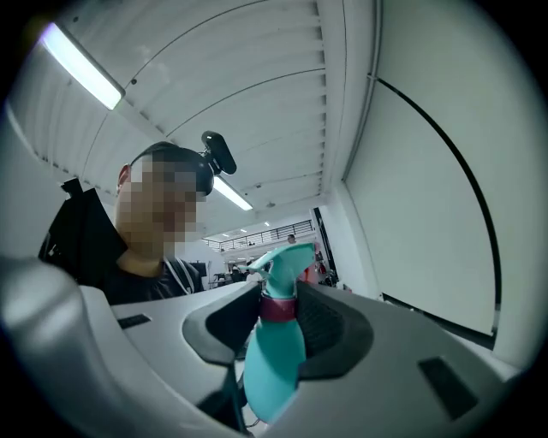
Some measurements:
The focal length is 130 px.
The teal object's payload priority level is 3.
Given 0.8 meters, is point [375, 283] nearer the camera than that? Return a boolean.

False

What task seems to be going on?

Gripping a teal object

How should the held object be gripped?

Gently but firmly, around its narrow neck

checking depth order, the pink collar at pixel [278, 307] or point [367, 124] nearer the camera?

pink collar at pixel [278, 307]

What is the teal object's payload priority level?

3

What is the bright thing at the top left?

A ceiling light

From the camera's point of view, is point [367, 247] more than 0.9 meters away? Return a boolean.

True

